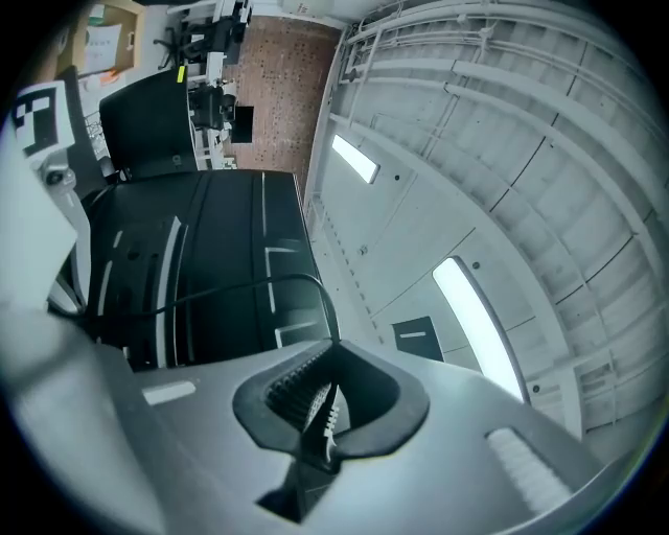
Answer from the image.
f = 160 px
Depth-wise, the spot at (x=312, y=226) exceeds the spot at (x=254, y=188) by 3.52 meters.
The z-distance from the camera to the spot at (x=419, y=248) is 1.33 meters.
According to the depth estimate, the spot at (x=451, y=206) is 1.00 meters from the camera.
